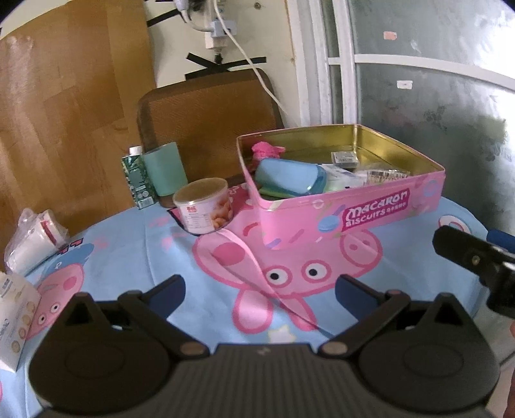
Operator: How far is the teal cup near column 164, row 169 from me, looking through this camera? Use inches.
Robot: 18.4 in
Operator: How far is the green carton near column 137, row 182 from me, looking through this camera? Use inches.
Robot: 17.9 in
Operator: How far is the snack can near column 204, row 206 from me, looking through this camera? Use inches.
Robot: 12.9 in
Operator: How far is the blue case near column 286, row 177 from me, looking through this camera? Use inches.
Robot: 14.3 in
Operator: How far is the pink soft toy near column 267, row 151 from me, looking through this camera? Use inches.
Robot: 17.9 in
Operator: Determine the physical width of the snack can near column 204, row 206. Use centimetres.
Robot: 7.8 cm
